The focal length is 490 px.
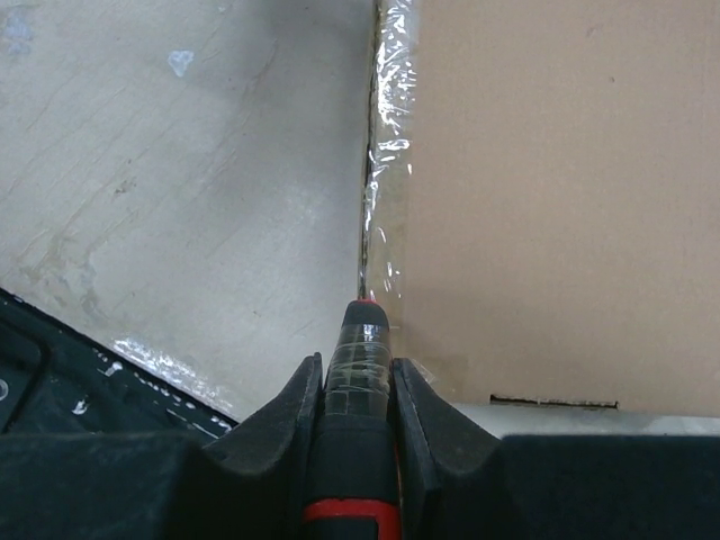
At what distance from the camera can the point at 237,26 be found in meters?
0.31

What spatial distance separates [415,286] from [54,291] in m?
0.23

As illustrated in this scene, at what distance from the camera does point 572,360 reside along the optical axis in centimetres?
22.4

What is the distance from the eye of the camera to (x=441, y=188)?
0.760 feet

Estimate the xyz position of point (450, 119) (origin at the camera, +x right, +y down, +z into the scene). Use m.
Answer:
(0.043, -0.072, 0.233)

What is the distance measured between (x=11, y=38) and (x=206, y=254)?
190mm

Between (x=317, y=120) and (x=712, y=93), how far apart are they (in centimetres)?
20.7

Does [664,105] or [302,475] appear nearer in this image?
[302,475]

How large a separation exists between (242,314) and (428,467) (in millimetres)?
242

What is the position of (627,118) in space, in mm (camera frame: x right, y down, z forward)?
(127, -72, 229)

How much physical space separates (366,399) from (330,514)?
0.100 feet

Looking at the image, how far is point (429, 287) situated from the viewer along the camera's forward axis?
22.8cm

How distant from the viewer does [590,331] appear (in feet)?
0.74

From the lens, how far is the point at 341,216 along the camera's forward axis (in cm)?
29.9

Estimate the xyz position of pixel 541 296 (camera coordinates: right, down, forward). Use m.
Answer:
(0.085, 0.012, 0.227)

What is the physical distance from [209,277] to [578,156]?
217 millimetres

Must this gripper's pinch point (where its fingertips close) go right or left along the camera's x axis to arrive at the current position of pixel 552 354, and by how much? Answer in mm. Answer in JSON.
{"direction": "right", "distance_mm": 89}

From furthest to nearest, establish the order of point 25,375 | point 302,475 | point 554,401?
point 25,375
point 554,401
point 302,475

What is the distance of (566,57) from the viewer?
0.761 feet

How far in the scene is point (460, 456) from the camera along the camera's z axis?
74mm

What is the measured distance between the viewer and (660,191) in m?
0.23

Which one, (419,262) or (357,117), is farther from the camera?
(357,117)

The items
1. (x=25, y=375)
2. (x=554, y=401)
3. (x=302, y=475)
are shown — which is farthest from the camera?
(x=25, y=375)

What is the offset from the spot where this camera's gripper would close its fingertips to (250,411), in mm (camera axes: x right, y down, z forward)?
(-67, 58, 149)

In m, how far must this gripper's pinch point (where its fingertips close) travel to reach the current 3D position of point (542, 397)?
0.12

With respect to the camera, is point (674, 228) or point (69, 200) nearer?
point (674, 228)

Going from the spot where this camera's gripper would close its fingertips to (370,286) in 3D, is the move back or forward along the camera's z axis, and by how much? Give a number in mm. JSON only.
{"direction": "forward", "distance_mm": 81}
